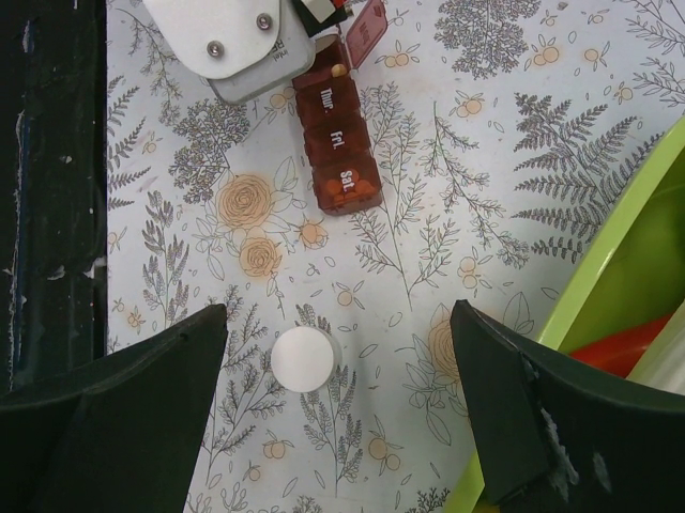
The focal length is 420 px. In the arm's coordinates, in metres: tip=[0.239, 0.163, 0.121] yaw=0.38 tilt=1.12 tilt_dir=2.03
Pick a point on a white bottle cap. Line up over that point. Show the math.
White bottle cap: pixel (305, 355)
Where the gripper would land: (372, 335)
Error right in the picture ≈ -0.038 m
Error up in the picture ≈ -0.012 m
Picture right, in the arm's axes = (cos(yaw), sin(yaw)) = (cos(0.38), sin(0.38)) = (0.929, 0.371)
Picture up, in the arm's axes = (-sin(yaw), cos(yaw)) = (-0.371, 0.929)
Move = error right × picture right + error up × picture up = -0.038 × (0.929, 0.371) + (-0.012) × (-0.371, 0.929) = (-0.031, -0.025) m
Goal = tip + move = (0.239, 0.163) + (-0.031, -0.025) = (0.208, 0.138) m
Distance to move = √((-0.031)² + (-0.025)²) = 0.040 m
Lined up already (within 0.02 m)? 0.040 ≥ 0.02, so no
